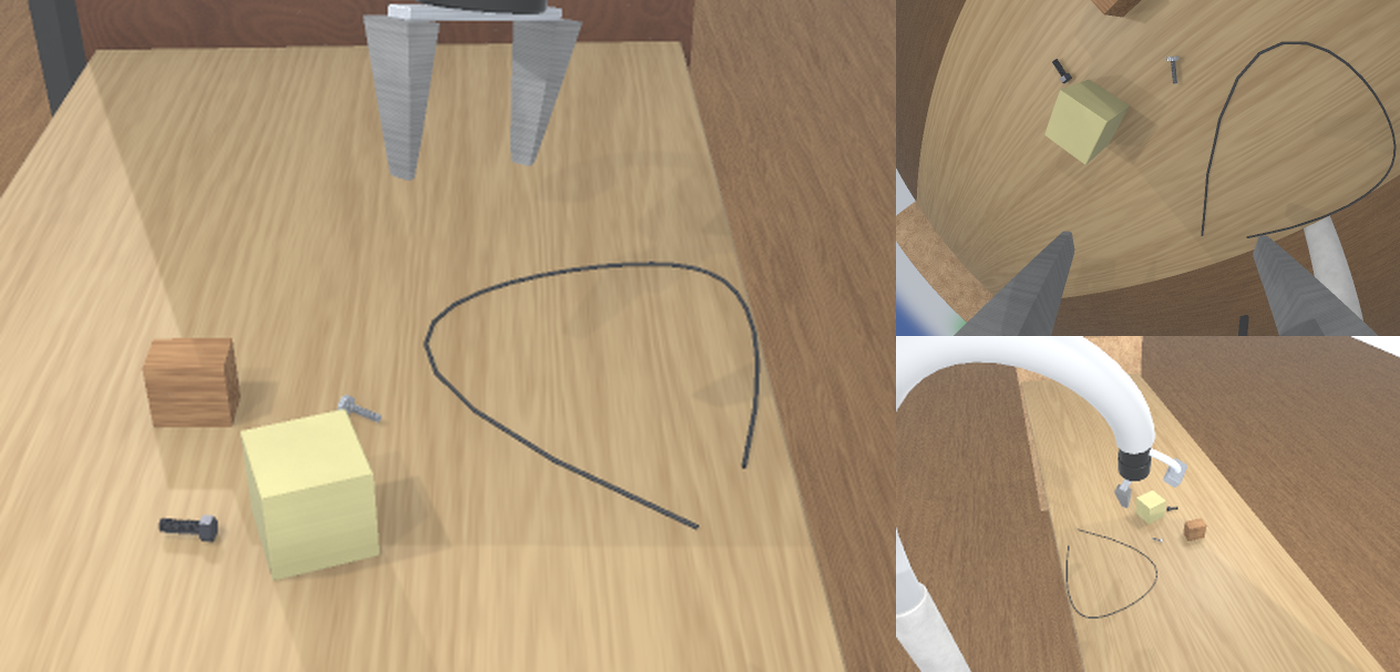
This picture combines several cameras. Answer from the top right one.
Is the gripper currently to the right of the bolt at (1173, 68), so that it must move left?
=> No.
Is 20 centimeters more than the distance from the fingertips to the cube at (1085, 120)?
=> Yes.
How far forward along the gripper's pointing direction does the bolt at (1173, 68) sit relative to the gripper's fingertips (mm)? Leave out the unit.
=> 158
